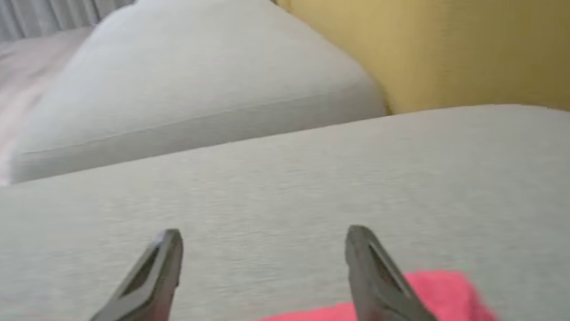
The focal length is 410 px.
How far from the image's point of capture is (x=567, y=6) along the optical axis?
0.49 meters

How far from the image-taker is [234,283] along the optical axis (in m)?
0.21

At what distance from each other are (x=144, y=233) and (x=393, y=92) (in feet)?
1.55

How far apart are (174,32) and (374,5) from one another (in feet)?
1.37

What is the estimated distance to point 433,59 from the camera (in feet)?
1.77

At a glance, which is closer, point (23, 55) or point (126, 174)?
point (126, 174)

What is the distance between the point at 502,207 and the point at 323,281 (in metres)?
0.13

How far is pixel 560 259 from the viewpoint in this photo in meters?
0.21

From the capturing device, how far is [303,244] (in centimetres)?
23.4

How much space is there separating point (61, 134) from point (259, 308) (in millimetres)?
464

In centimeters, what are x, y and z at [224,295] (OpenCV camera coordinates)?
(-3.2, 7.1, 20.4)

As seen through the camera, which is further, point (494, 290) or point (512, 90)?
point (512, 90)

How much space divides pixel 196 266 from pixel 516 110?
34.9 cm

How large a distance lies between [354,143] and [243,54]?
0.38 m

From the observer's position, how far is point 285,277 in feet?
0.69

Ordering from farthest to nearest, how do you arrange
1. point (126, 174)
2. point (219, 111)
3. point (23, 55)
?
point (23, 55) > point (219, 111) > point (126, 174)

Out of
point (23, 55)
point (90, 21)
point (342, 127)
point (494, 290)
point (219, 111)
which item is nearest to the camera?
point (494, 290)

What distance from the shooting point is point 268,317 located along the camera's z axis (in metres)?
0.18

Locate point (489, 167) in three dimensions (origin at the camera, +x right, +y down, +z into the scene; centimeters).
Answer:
(14.6, 0.6, 30.0)

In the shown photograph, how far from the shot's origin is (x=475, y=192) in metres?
0.27

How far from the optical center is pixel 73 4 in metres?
3.26

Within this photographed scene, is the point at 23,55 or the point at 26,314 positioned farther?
the point at 23,55

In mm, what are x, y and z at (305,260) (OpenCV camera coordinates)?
(11, 56, 223)
